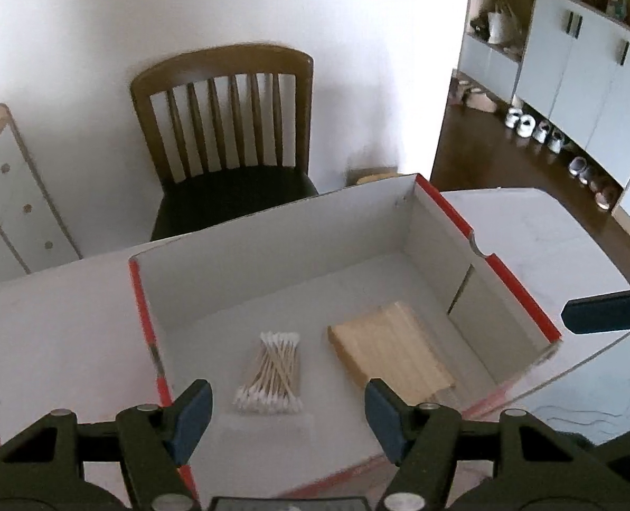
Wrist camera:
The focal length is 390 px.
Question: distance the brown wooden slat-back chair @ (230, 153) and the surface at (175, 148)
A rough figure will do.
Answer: about 0.16 m

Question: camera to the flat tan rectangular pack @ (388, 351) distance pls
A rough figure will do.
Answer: about 0.34 m

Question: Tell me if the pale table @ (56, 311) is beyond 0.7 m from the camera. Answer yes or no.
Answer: no

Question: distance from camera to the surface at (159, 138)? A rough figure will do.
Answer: about 0.96 m

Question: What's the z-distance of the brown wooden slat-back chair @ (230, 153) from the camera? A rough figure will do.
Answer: about 1.09 m

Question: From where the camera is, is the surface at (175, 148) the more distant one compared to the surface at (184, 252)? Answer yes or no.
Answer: yes

